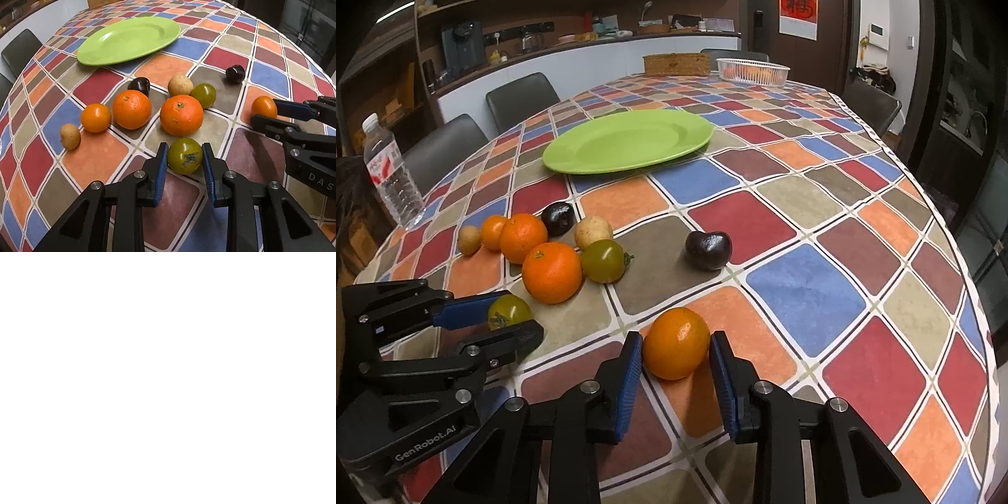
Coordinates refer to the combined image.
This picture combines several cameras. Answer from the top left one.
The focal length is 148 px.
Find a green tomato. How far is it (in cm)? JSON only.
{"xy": [184, 158], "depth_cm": 10.4}
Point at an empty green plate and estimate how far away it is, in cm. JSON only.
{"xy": [129, 40], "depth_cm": 26.3}
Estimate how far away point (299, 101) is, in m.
0.178
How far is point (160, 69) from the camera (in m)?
0.206
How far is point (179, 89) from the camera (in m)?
0.155
